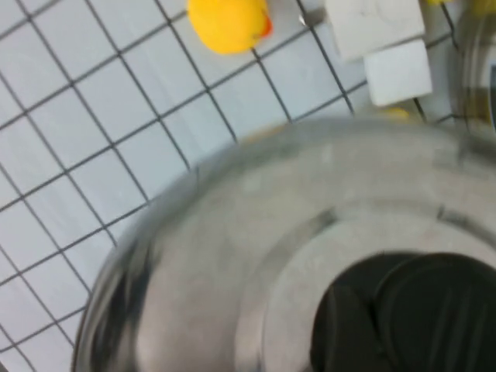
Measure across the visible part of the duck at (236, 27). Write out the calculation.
True span ≈ 5.1 cm
Edges: (192, 27), (272, 27)
Apparent span = 272 - 192 = 80 px
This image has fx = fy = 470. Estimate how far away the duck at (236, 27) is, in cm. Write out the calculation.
Distance from the camera = focal length · true span / apparent span = 470 · 5.1 / 80 = 30.0 cm
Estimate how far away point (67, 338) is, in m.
0.393
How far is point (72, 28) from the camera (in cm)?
32.4
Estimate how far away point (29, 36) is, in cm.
32.7
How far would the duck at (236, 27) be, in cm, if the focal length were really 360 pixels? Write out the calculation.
Distance from the camera = focal length · true span / apparent span = 360 · 5.1 / 80 = 22.9 cm
